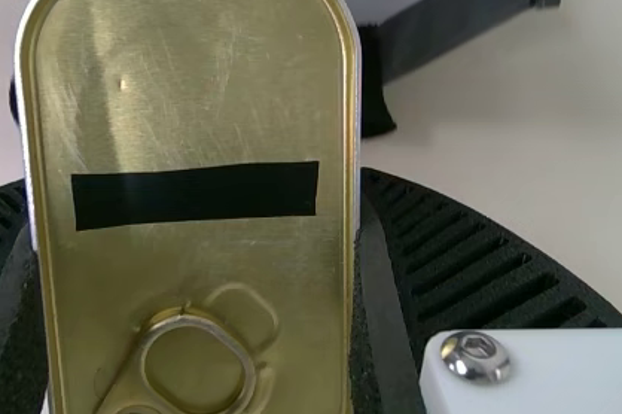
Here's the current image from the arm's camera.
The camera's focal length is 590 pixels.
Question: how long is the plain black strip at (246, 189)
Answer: 4.1 cm

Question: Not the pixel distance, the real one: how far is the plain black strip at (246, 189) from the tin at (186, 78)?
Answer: 2.1 cm

